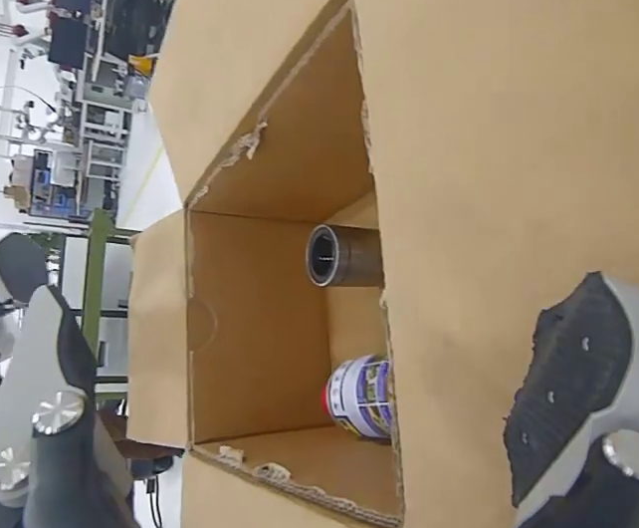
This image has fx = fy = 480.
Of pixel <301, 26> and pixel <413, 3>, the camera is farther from pixel <301, 26>.
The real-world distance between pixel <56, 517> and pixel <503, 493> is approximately 11.8cm.
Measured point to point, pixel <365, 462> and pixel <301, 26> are 27.0cm apart.
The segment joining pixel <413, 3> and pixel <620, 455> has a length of 16.5cm.
